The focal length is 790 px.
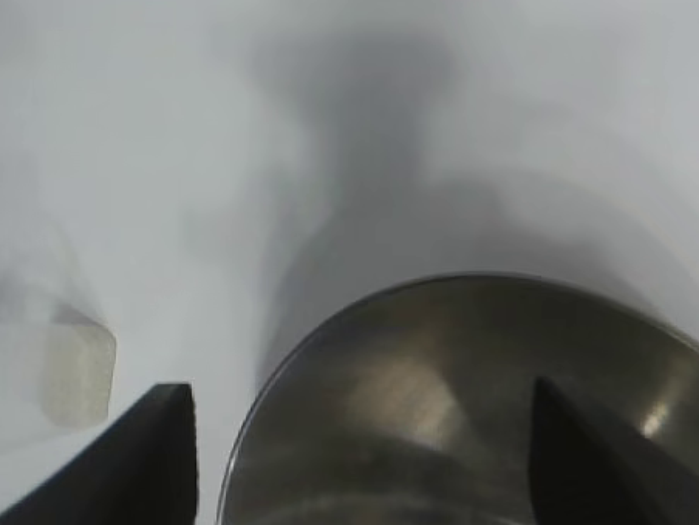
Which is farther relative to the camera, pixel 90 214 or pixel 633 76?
pixel 90 214

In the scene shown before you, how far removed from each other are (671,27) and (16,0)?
371 millimetres

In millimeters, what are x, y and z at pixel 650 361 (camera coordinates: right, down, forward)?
(99, 32, 264)

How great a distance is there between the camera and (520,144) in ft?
1.072

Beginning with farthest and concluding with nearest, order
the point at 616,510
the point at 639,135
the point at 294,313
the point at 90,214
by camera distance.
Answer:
1. the point at 90,214
2. the point at 294,313
3. the point at 639,135
4. the point at 616,510

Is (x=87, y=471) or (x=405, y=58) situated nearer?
(x=87, y=471)

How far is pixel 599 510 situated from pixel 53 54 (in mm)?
437

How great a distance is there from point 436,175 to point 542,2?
0.084m

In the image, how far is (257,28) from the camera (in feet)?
1.285

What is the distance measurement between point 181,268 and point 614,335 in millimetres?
218

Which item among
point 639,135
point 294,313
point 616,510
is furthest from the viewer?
point 294,313

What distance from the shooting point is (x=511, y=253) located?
1.065 feet

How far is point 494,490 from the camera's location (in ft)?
0.976

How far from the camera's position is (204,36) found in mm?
406

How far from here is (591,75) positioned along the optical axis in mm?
317

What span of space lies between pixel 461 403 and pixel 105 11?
0.297 meters

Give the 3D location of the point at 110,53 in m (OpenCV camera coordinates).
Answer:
(-0.132, -0.115, 0.435)

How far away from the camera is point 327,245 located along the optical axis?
36.3 cm

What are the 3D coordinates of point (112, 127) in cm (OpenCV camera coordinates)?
(-12.9, -7.3, 42.9)

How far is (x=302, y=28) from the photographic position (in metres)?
0.380

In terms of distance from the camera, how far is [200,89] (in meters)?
0.404

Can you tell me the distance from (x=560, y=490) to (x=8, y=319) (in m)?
0.407

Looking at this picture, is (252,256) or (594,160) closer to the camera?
(594,160)
